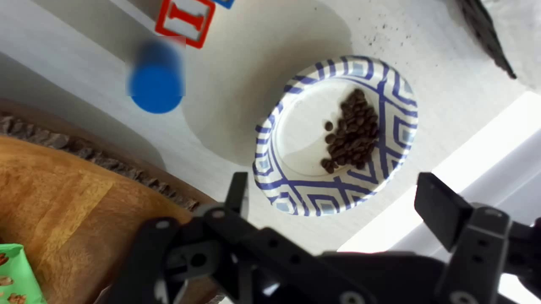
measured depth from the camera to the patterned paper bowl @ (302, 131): 28.1 cm
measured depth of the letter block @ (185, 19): 18.9 cm
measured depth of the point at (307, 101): 26.7 cm
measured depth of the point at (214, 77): 24.3 cm
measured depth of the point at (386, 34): 26.5 cm
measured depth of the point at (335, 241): 38.7 cm
